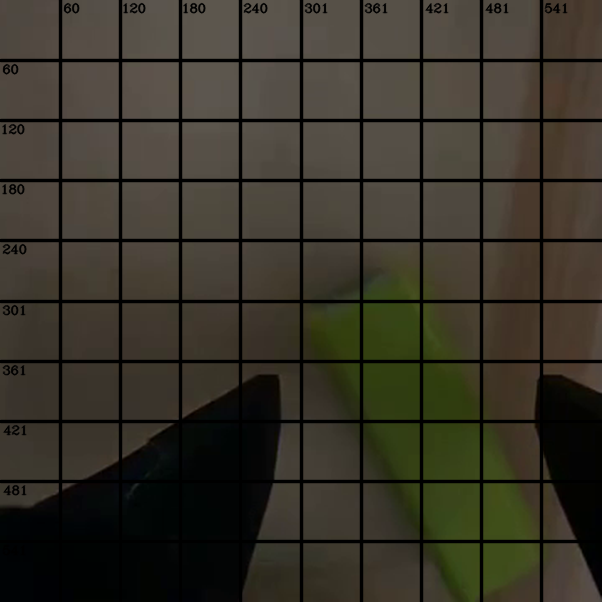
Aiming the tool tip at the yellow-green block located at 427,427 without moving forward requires 0.3 cm to the right and 0.7 cm down.
